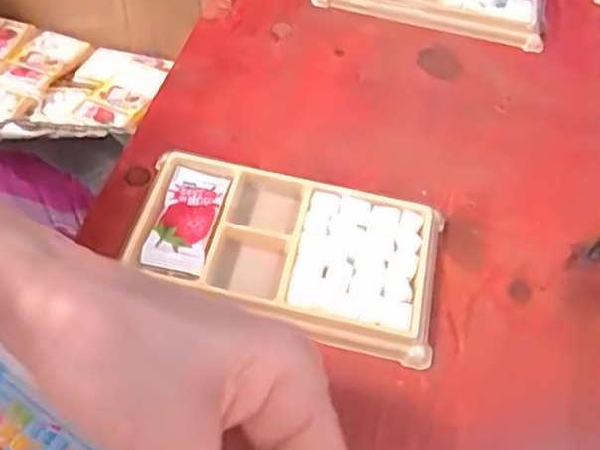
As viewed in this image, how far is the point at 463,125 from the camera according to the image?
1.155ft

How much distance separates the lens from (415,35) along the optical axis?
0.391 m

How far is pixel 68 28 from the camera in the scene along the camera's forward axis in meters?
0.858

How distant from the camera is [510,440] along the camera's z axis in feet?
0.822

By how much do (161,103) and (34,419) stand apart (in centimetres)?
18.2

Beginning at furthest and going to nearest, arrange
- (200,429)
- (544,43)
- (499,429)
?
(544,43) → (499,429) → (200,429)

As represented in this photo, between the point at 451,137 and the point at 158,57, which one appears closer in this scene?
the point at 451,137

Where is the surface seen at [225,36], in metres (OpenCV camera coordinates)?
(-0.043, -0.110, 0.375)

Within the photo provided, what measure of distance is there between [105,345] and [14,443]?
76mm

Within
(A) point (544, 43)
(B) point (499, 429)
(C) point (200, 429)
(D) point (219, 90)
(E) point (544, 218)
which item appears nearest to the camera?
(C) point (200, 429)

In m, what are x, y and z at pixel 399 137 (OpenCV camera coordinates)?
(0.052, -0.046, 0.344)

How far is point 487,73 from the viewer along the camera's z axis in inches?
14.94

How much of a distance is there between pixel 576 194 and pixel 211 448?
232 millimetres

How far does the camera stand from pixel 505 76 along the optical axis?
37.7 centimetres

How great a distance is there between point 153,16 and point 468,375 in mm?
683

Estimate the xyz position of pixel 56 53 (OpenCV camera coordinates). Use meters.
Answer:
(-0.321, -0.227, 0.841)

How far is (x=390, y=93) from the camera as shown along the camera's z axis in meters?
0.362

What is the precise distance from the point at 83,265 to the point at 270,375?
63 millimetres

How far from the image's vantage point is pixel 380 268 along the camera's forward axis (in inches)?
11.13

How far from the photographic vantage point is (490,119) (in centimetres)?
35.6

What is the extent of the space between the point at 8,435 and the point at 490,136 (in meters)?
0.265

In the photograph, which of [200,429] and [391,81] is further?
[391,81]
